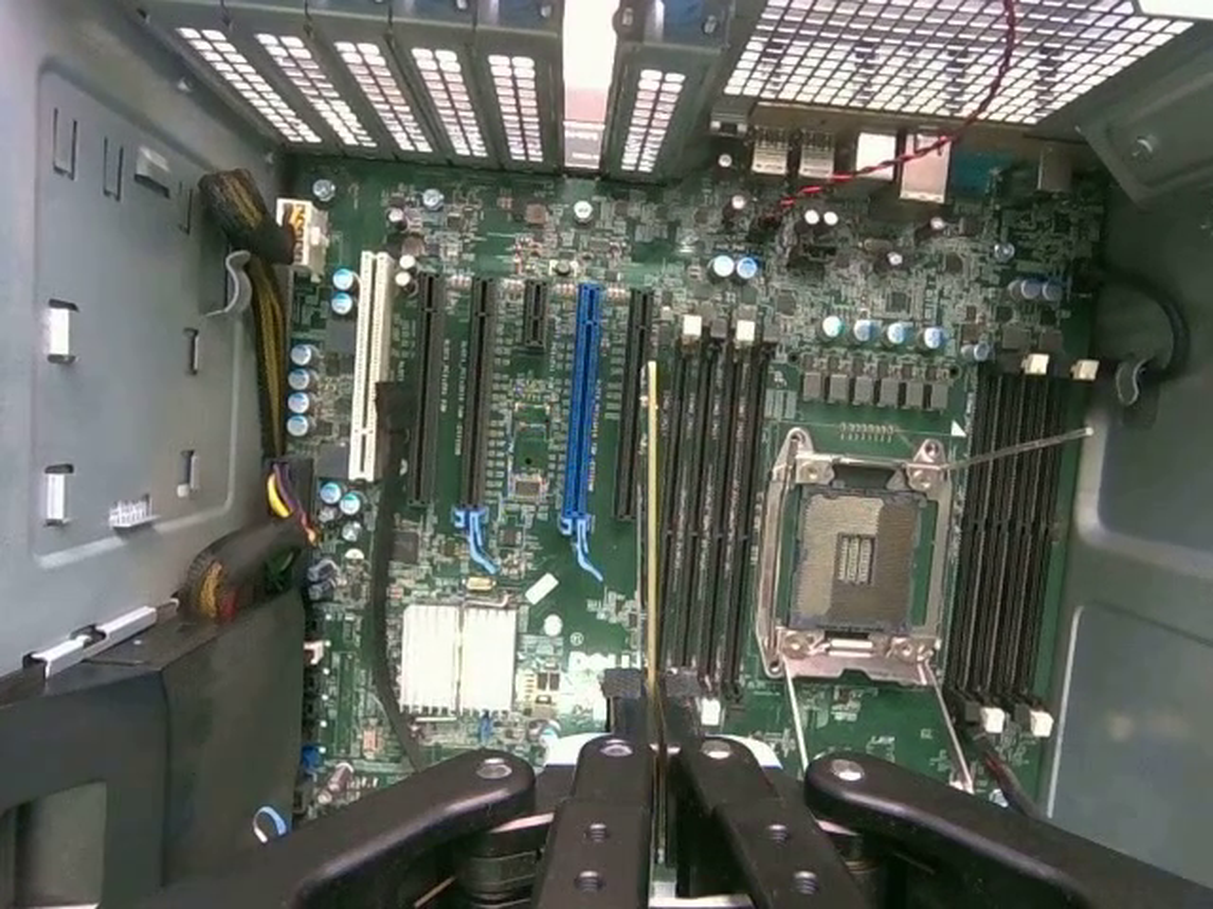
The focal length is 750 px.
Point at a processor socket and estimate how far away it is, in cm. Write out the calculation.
Location: (851, 561)
Endpoints: (844, 671), (861, 458)
Size in the image = √((861 − 844)² + (671 − 458)²) = 214 px
Actual size ≈ 8.6 cm
Depth = focal length × actual size / size in the image = 750 × 8.6 / 214 = 30.1 cm
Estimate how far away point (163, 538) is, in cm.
22.1
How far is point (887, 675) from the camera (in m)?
0.298
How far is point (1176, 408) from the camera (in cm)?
26.5
